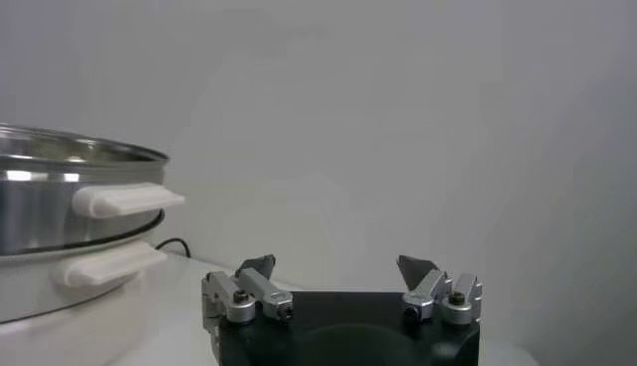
At which pixel can you see the steamer, and how far away, in inches?
column 69, row 239, 10 inches
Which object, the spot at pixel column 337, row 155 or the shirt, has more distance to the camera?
no shirt visible
